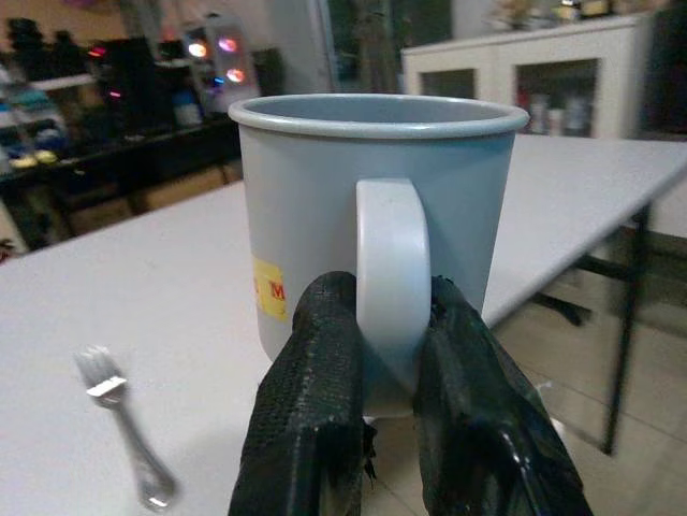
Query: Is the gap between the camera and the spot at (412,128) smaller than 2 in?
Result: no
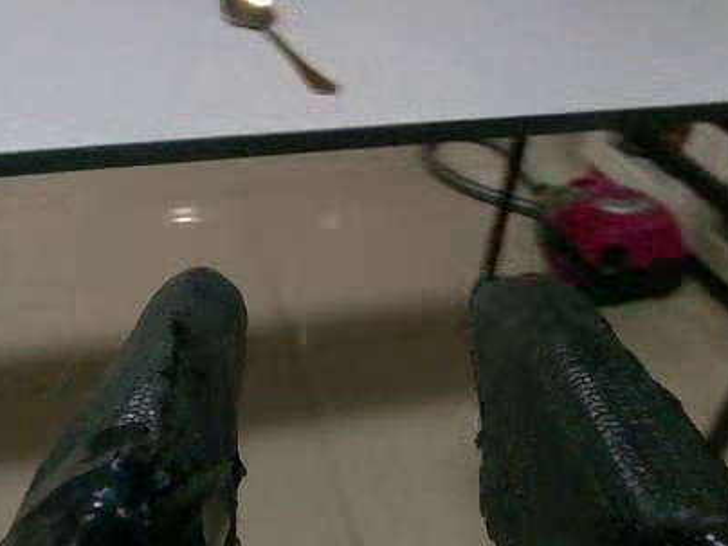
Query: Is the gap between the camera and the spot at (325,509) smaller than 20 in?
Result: no
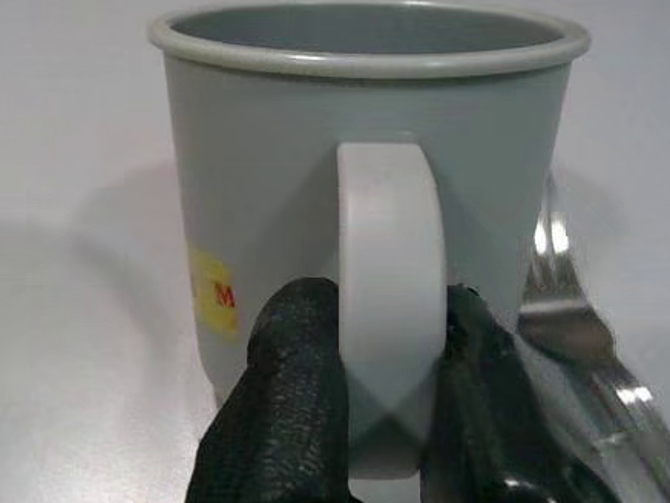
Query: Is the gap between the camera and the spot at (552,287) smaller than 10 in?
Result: yes
